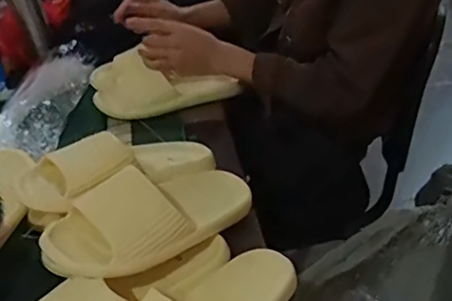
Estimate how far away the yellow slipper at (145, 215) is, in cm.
62.6
